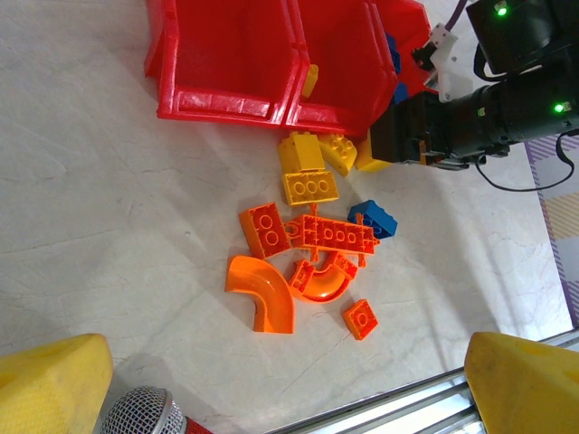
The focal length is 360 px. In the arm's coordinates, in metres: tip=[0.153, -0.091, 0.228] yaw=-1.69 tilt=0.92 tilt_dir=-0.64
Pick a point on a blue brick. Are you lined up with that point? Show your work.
Blue brick: at (376, 217)
Where the gripper would land if lowered vertically: (129, 340)
Gap right in the image ≈ 0.240 m
Gap up in the image ≈ 0.127 m
Image right, in the arm's axes = (cos(yaw), sin(yaw)) = (cos(-1.69), sin(-1.69)) = (-0.119, -0.993)
Image up, in the arm's axes = (-sin(yaw), cos(yaw)) = (0.993, -0.119)
Move = gap right * image right + gap up * image up = 0.240 * (-0.119, -0.993) + 0.127 * (0.993, -0.119) = (0.098, -0.253) m
Goal = tip + move = (0.153, -0.091) + (0.098, -0.253) = (0.251, -0.344) m
Distance to move = sqrt(0.098^2 + (-0.253)^2) = 0.271 m
Lined up (within 0.02 m)? 0.271 >= 0.02, so no
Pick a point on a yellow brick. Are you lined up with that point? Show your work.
Yellow brick: at (300, 153)
Where the gripper would land if lowered vertically: (129, 340)
Gap right in the image ≈ 0.137 m
Gap up in the image ≈ 0.179 m
Image right, in the arm's axes = (cos(yaw), sin(yaw)) = (cos(-1.69), sin(-1.69)) = (-0.119, -0.993)
Image up, in the arm's axes = (-sin(yaw), cos(yaw)) = (0.993, -0.119)
Move = gap right * image right + gap up * image up = 0.137 * (-0.119, -0.993) + 0.179 * (0.993, -0.119) = (0.161, -0.157) m
Goal = tip + move = (0.153, -0.091) + (0.161, -0.157) = (0.314, -0.248) m
Distance to move = sqrt(0.161^2 + (-0.157)^2) = 0.225 m
Lined up (within 0.02 m)? 0.225 >= 0.02, so no
